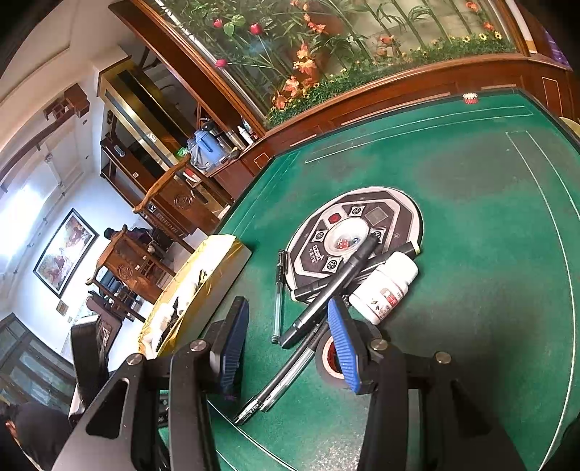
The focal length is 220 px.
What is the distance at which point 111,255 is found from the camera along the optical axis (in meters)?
1.043

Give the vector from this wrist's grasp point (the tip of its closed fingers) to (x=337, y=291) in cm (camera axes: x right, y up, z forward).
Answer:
(4.7, -1.0, 8.1)

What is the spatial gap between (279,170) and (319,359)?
536 mm

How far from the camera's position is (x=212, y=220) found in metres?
1.196

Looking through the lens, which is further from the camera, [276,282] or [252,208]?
[252,208]

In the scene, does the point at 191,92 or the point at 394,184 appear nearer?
the point at 394,184

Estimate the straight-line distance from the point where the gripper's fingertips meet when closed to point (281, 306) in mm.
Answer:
140

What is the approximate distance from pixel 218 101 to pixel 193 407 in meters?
1.835

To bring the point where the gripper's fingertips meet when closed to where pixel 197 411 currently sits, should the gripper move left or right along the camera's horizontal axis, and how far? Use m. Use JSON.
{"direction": "left", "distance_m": 0.026}

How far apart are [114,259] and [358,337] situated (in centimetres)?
146.2

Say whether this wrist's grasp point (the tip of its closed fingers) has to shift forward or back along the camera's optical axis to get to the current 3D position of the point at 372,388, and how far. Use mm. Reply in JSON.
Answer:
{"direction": "back", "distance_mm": 69}

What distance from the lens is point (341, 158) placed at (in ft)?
1.427

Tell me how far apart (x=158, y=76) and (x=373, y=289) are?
14.855 feet

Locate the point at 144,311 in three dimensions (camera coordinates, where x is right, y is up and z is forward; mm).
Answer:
(-2334, -1087, 2931)

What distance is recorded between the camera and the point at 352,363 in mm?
69

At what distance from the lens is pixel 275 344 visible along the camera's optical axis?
228 millimetres

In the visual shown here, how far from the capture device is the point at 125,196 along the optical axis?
3.817m

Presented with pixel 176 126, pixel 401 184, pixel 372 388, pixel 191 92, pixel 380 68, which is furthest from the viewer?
pixel 176 126

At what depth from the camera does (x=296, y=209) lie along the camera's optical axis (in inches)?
15.78

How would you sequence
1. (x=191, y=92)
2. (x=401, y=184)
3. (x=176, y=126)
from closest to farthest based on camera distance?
(x=401, y=184), (x=191, y=92), (x=176, y=126)

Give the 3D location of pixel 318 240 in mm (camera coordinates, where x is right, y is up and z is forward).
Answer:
(41, 4, 305)

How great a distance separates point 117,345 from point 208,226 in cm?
370.8

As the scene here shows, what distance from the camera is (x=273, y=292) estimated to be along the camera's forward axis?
28.8cm

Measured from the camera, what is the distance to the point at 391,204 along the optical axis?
0.260 metres

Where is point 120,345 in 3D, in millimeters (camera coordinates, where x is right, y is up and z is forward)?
(-2903, -1767, 2735)

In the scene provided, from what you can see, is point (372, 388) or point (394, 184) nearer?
point (372, 388)

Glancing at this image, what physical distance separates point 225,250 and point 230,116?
152.0 cm
